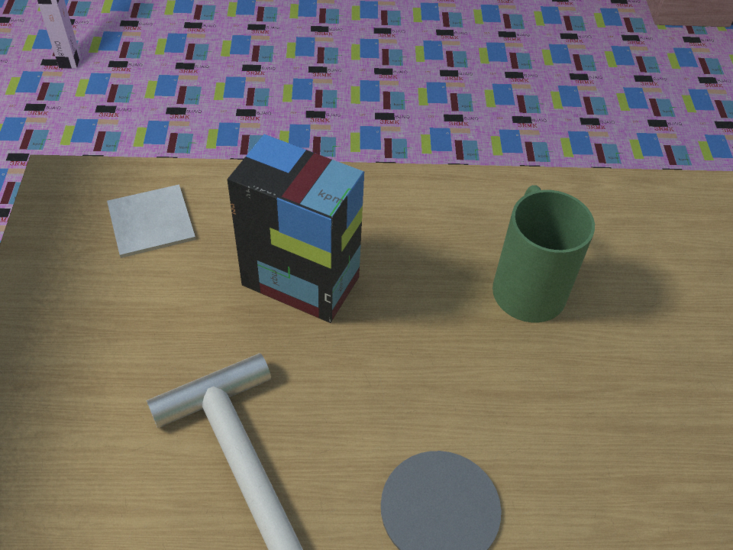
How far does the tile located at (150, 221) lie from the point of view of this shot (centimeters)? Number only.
88
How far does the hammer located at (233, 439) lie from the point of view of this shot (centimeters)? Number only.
71
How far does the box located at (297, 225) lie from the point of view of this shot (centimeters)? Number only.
72
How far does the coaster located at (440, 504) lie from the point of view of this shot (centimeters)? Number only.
71
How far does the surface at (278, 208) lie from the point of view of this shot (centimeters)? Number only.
72
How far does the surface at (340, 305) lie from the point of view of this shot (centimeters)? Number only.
83
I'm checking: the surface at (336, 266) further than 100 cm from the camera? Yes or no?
No
